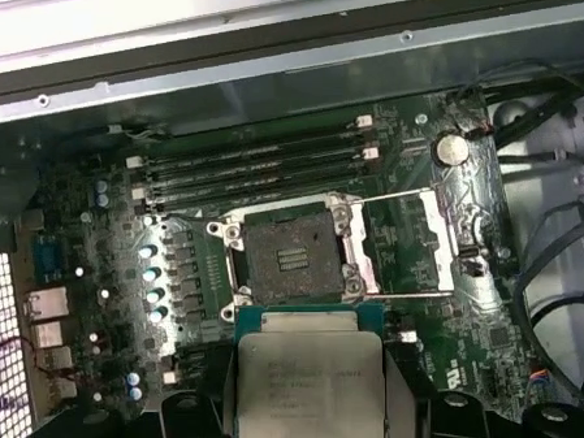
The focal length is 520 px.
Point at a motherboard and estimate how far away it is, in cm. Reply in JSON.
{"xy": [368, 202], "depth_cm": 33.5}
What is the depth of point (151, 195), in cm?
32.7
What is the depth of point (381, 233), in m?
0.333
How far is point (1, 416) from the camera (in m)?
0.267
